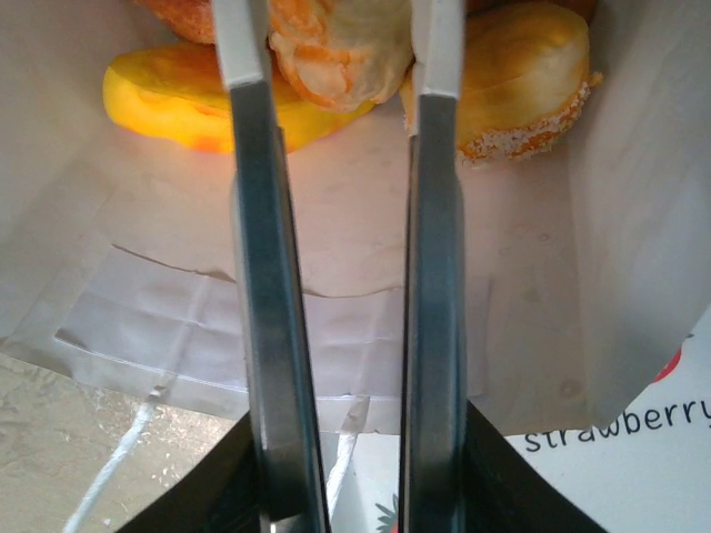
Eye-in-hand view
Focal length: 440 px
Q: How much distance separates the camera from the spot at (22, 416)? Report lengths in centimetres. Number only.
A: 28.4
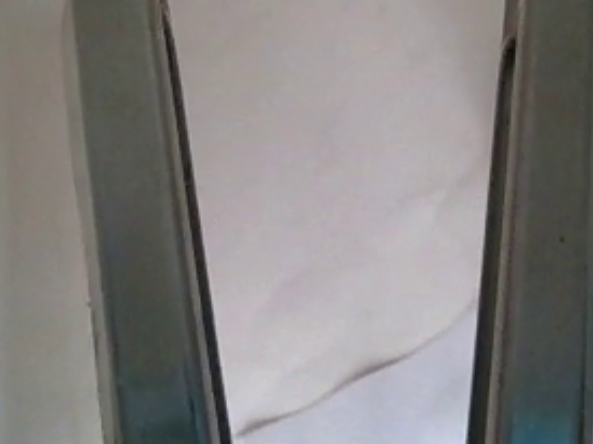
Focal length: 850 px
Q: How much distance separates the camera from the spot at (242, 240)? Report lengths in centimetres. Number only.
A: 26.1
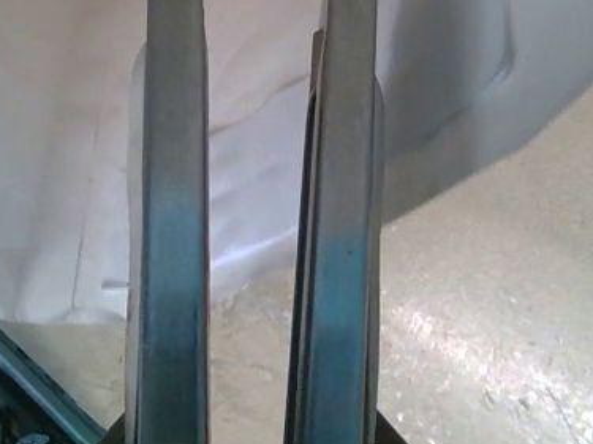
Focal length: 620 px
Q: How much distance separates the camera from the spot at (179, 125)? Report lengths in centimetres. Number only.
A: 8.1
